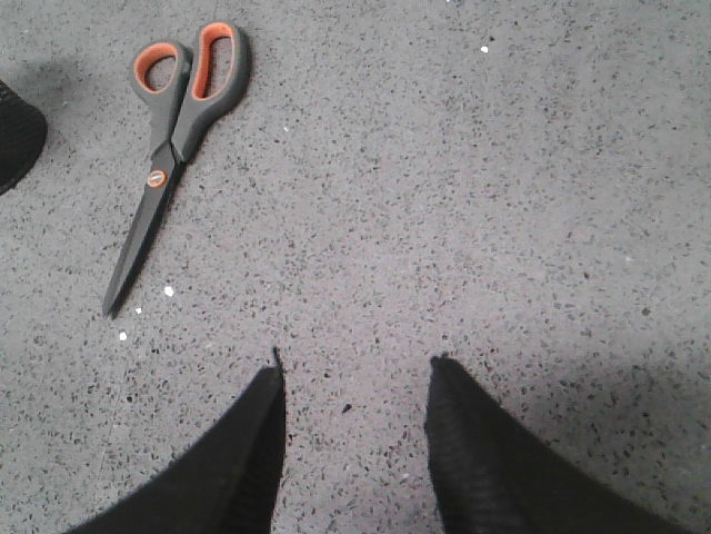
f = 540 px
need distance the surface at [349, 52] to the scissors located at [167, 156]
[m] Round it. Roughly 0.12 m.
The surface at [38, 280] — depth, in m? Round it. Roughly 0.30 m.
From the surface at [38, 280], how far is the surface at [270, 355], in m? Round it. Roughly 0.15 m.
